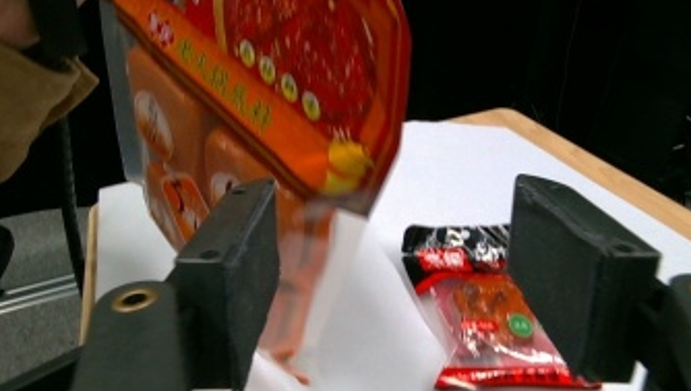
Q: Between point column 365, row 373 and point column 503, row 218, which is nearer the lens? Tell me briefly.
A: Point column 365, row 373 is nearer.
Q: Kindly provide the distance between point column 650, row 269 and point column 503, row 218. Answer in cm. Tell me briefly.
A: Roughly 39.2cm.
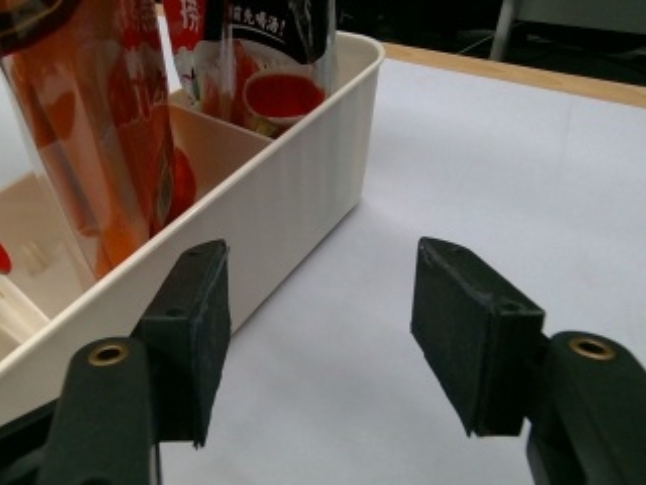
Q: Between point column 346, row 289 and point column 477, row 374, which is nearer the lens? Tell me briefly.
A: Point column 477, row 374 is nearer.
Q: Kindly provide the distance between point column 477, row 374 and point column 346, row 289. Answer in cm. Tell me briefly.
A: Roughly 15.2cm.
